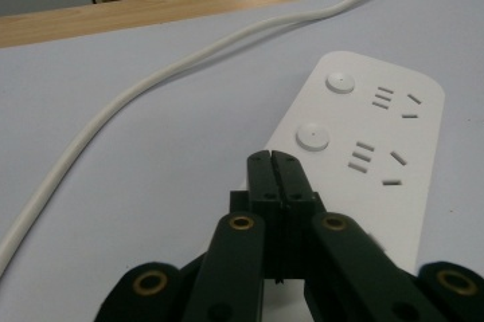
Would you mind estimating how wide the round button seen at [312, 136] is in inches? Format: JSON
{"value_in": 0.6}
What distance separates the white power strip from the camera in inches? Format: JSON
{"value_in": 5.3}
